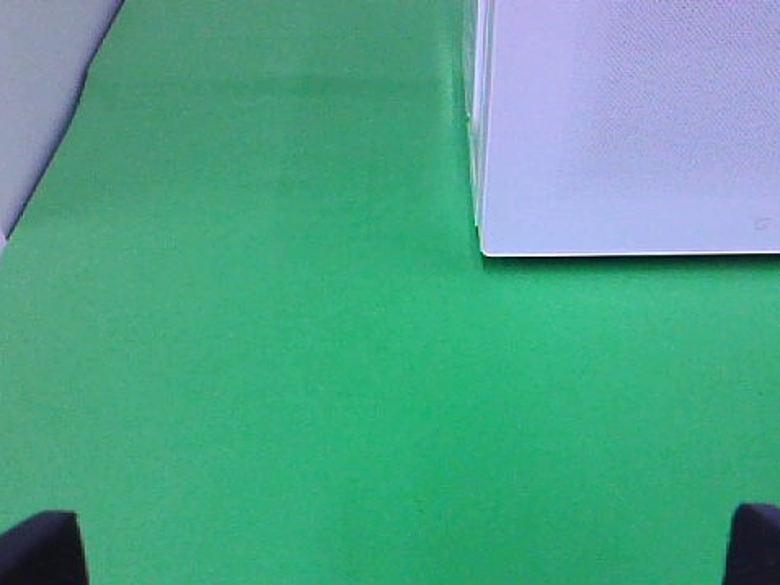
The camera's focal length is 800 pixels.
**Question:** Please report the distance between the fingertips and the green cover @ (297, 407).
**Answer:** approx 359 millimeters

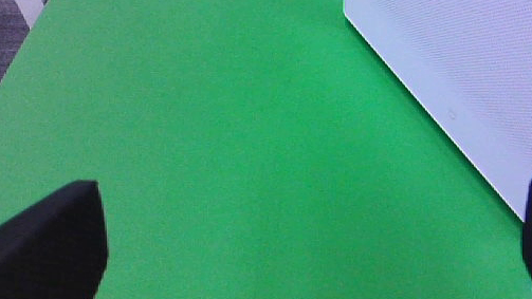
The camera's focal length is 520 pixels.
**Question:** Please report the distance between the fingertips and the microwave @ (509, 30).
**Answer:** approx 240 millimeters

